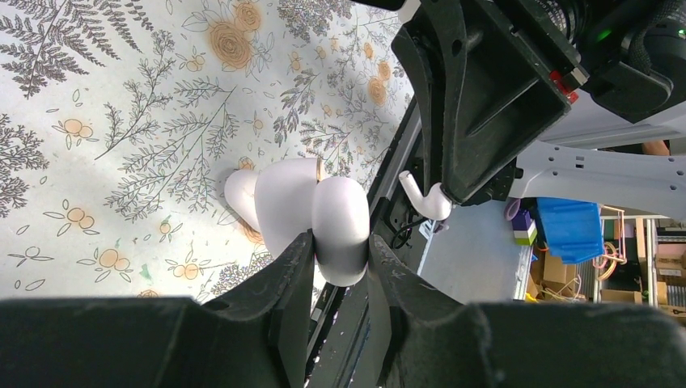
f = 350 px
**Which is further into the scene, point (111,301) or point (165,50)?
[A] point (165,50) [B] point (111,301)**
[A]

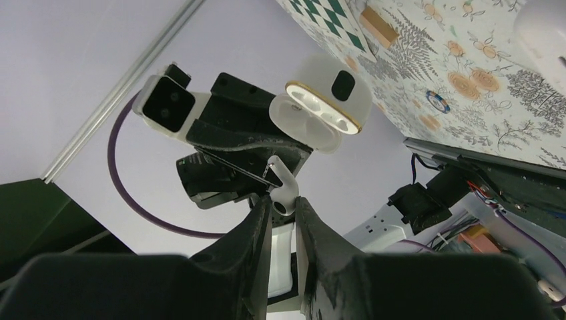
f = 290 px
**Which is further into the scene, point (488,209) or point (73,124)?
[A] point (488,209) [B] point (73,124)**
[B]

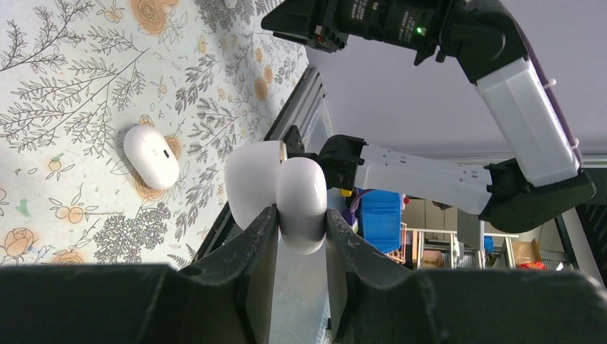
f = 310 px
**Which is further into the scene, point (0,165) or point (382,244)?
[A] point (382,244) [B] point (0,165)**
[A]

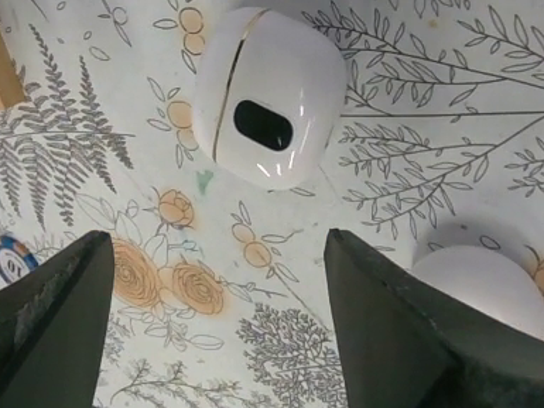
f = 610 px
**Which is further into the scene, point (368,137) or point (530,75)?
[A] point (368,137) [B] point (530,75)**
[A]

